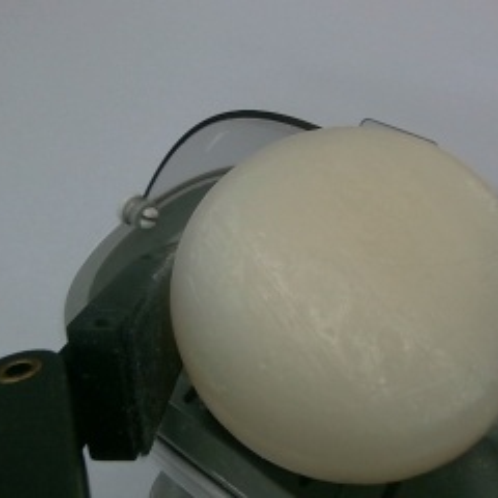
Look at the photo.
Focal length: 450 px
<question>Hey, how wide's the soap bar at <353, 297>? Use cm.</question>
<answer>about 6.0 cm</answer>
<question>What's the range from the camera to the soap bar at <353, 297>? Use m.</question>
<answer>about 0.070 m</answer>
